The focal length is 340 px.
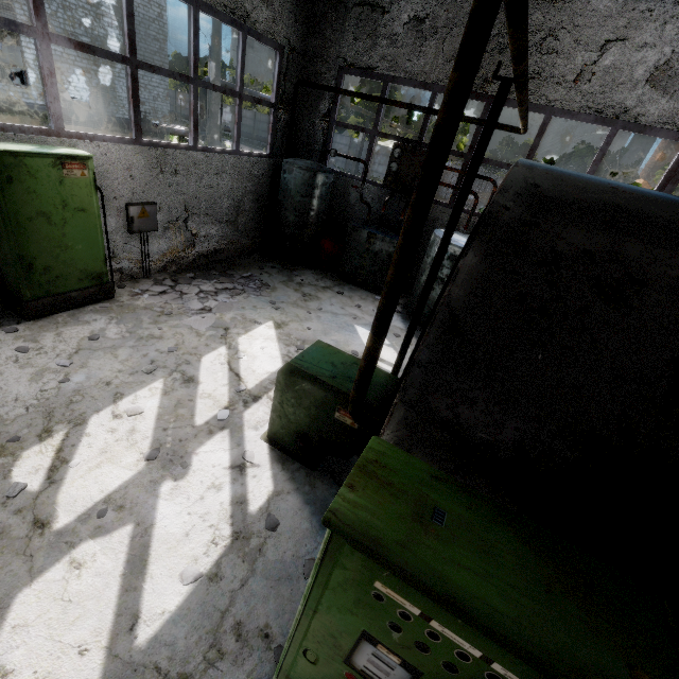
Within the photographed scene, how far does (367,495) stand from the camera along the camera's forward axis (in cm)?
130

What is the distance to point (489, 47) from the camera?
7.39m

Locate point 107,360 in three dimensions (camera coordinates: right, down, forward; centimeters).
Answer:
(-348, 31, 510)

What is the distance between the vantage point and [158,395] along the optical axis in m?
4.74

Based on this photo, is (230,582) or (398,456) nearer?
(398,456)

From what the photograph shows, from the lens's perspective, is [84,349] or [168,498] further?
[84,349]

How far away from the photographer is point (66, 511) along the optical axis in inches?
128

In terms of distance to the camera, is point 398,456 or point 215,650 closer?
point 398,456

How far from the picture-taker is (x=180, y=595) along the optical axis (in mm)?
2908

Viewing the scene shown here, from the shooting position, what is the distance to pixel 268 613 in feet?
9.64

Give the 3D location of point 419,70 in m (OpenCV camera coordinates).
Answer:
(1.91, -6.42, 8.10)

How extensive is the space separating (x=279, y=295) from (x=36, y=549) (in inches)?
243

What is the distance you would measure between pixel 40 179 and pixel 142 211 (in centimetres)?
200

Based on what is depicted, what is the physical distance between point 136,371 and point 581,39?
33.6 feet

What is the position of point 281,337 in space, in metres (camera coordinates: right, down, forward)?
(-1.14, -0.03, 6.69)

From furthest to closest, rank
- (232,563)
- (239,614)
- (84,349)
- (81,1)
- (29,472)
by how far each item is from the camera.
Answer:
1. (81,1)
2. (84,349)
3. (29,472)
4. (232,563)
5. (239,614)

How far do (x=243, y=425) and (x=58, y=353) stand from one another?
300 cm

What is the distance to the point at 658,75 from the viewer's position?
6.45 meters

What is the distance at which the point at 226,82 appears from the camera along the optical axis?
2892 centimetres

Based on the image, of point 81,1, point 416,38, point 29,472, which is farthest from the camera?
point 81,1

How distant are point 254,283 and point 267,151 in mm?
3932

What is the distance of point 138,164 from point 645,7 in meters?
9.81

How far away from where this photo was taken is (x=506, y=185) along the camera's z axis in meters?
1.96
